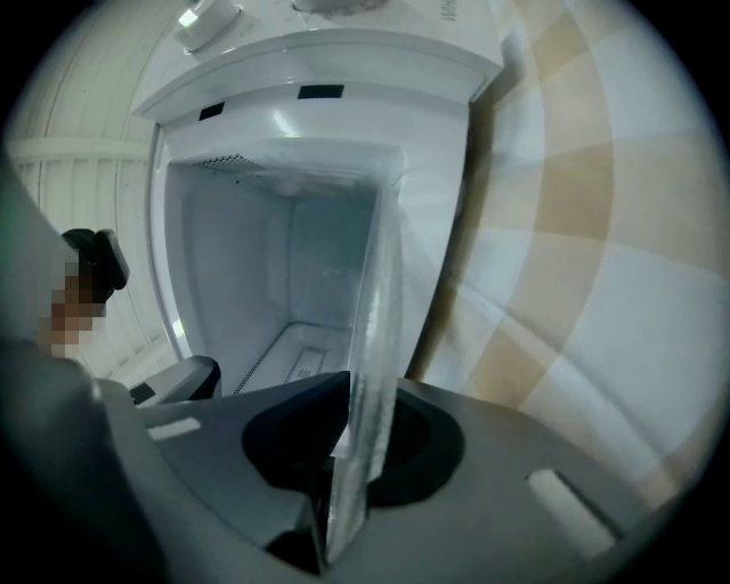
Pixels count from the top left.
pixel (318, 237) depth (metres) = 0.330
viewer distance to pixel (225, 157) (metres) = 0.087
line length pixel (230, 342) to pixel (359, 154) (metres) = 0.265
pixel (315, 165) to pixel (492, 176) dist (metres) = 0.120
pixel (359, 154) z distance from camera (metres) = 0.085
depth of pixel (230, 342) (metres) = 0.202
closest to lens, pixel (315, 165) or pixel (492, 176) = pixel (492, 176)
